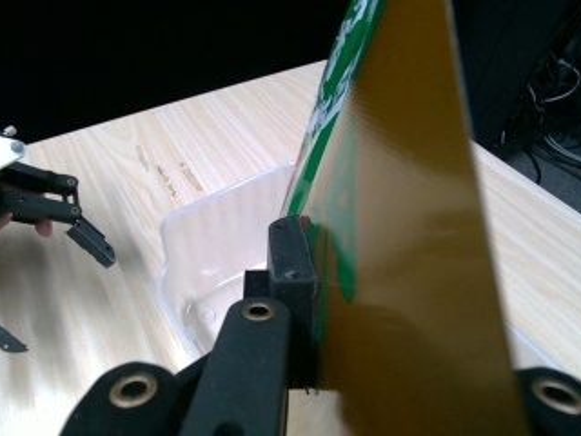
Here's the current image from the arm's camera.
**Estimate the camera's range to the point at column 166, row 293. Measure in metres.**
0.271 meters

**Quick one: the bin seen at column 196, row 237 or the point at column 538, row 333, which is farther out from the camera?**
The point at column 538, row 333

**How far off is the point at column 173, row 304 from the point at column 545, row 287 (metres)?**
0.307 meters

